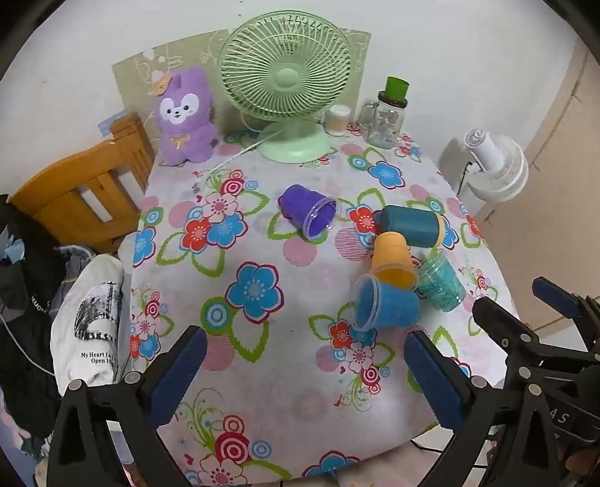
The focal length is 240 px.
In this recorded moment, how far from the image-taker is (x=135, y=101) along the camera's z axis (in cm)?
38.3

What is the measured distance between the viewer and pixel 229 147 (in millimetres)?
523

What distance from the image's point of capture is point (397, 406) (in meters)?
0.252

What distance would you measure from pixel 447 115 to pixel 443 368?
0.891 meters

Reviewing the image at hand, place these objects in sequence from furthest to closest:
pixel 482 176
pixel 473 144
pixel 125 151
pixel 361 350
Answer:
pixel 482 176 → pixel 473 144 → pixel 125 151 → pixel 361 350

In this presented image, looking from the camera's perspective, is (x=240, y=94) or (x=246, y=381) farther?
(x=240, y=94)

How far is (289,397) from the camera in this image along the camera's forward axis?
0.857ft

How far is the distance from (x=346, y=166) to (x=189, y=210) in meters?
0.338

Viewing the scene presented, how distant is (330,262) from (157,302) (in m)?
0.284

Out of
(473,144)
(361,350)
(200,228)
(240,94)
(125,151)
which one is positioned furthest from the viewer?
(473,144)

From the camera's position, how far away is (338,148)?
53.3 centimetres

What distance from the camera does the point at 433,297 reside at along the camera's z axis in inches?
12.22

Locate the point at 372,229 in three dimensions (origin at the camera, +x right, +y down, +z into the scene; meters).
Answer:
(0.129, -0.026, 0.410)

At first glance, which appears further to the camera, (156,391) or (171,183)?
(171,183)

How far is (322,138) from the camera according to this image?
0.523 meters

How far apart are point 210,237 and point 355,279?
0.250 m

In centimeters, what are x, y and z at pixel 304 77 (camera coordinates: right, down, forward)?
(0.5, -25.1, 29.3)

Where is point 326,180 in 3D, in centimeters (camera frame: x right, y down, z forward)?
(5.3, -12.8, 46.8)

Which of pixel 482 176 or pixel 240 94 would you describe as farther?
pixel 482 176

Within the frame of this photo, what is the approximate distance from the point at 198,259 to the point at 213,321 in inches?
4.29

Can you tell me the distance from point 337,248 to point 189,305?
0.826 ft

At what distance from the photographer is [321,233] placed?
0.398m

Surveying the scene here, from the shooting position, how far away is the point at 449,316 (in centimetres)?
32.5
